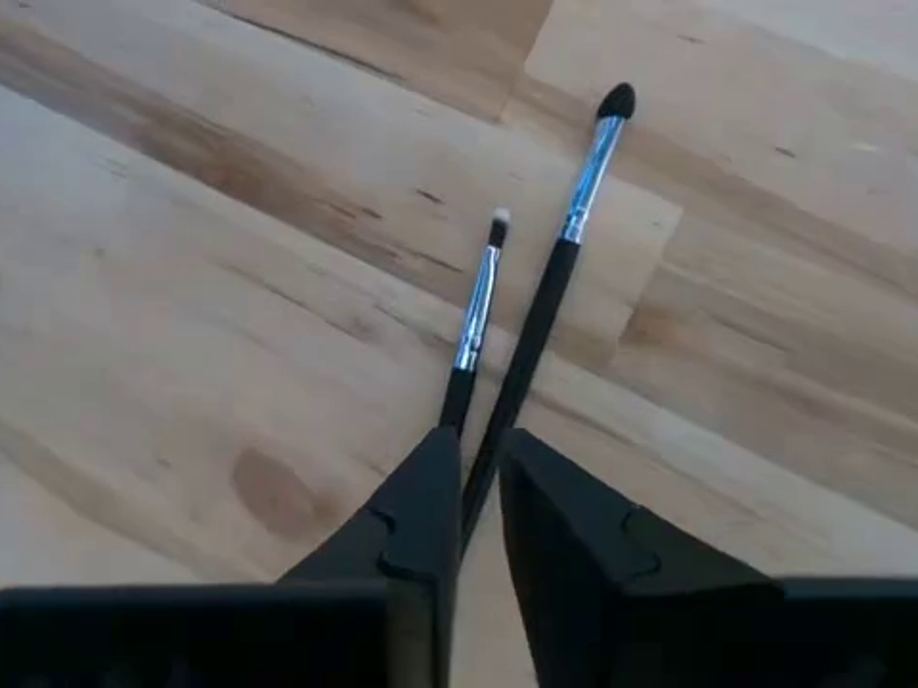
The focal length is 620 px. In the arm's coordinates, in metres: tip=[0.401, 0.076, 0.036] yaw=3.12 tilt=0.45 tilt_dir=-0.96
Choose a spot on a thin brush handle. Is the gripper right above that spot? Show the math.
Thin brush handle: at (559, 268)
Going straight down, the gripper lands at: (519, 423)
Offset right in the picture ≈ 0.009 m
Offset up in the picture ≈ 0.037 m
Picture right, in the arm's axes = (cos(yaw), sin(yaw)) = (cos(3.12), sin(3.12)) = (-1.000, 0.022)
Picture up, in the arm's axes = (-sin(yaw), cos(yaw)) = (-0.022, -1.000)
Move = offset right × picture right + offset up × picture up = 0.009 × (-1.000, 0.022) + 0.037 × (-0.022, -1.000) = (-0.010, -0.037) m
New position = tip + move = (0.401, 0.076) + (-0.010, -0.037) = (0.391, 0.039) m
Distance to move = √((-0.010)² + (-0.037)²) = 0.038 m
Lined up (within 0.02 m)? 0.038 ≥ 0.02, so no
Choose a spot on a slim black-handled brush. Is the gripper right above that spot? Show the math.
Slim black-handled brush: at (614, 113)
Going straight down, the gripper lands at: (519, 423)
Offset right in the picture ≈ 0.021 m
Offset up in the picture ≈ 0.073 m
Picture right, in the arm's axes = (cos(yaw), sin(yaw)) = (cos(3.12), sin(3.12)) = (-1.000, 0.022)
Picture up, in the arm's axes = (-sin(yaw), cos(yaw)) = (-0.022, -1.000)
Move = offset right × picture right + offset up × picture up = 0.021 × (-1.000, 0.022) + 0.073 × (-0.022, -1.000) = (-0.023, -0.073) m
New position = tip + move = (0.401, 0.076) + (-0.023, -0.073) = (0.378, 0.003) m
Distance to move = √((-0.023)² + (-0.073)²) = 0.077 m
Lined up (within 0.02 m)? 0.077 ≥ 0.02, so no
